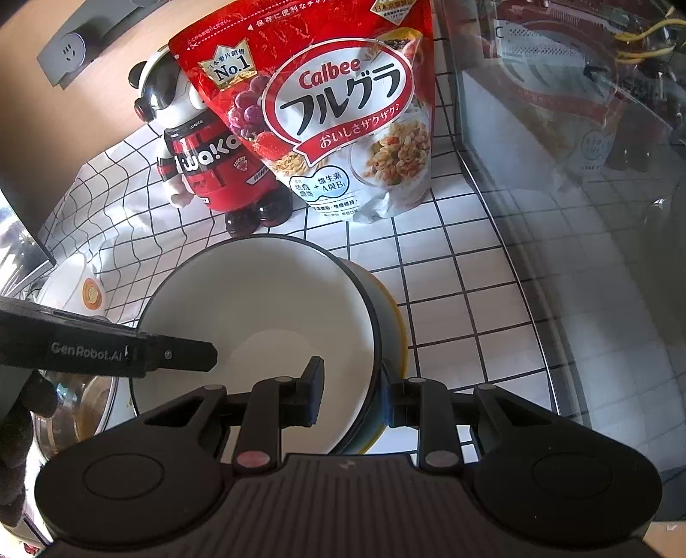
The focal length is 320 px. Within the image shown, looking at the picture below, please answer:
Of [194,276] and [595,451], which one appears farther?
[194,276]

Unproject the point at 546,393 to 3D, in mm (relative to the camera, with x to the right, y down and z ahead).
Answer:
(135, 71, 179)

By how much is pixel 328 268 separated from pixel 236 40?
21.8 cm

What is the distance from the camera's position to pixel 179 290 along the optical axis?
0.488ft

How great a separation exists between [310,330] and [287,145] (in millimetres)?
186

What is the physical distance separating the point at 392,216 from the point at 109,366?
0.940 ft

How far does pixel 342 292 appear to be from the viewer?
13.7 cm

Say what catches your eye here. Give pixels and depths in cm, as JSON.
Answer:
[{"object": "Calbee cereal bag", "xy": [335, 111], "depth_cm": 25.1}]

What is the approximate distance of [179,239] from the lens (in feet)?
1.354

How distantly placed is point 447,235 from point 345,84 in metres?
0.170

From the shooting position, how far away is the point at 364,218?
32.0cm

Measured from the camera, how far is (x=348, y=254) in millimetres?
310

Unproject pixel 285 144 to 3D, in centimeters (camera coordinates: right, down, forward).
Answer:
(-5.7, -12.9, 26.0)

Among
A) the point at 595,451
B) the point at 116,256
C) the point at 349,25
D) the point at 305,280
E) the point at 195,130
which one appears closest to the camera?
the point at 595,451

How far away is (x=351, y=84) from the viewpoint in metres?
0.246

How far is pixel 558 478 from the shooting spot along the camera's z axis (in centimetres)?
4.3

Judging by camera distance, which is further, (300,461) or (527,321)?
(527,321)

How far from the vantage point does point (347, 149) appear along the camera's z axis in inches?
10.50
